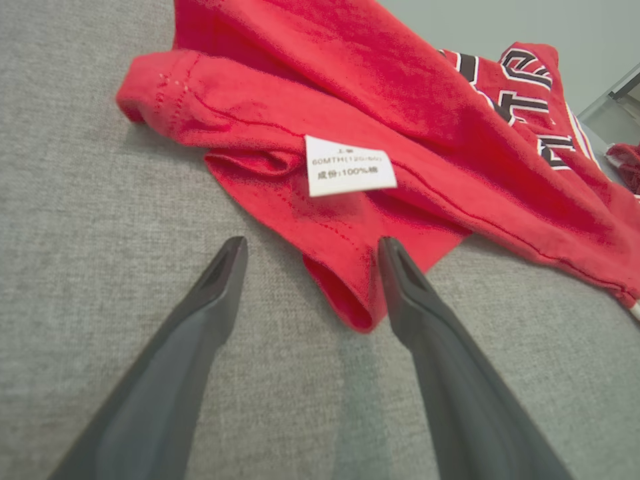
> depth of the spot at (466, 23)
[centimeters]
66.0 centimeters
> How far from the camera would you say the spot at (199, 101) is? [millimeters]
104 millimeters
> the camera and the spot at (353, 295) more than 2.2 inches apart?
yes
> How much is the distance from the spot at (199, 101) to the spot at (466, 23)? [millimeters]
766 millimeters
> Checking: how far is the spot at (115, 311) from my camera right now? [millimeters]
82 millimeters
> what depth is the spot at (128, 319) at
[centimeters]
8.2 centimeters
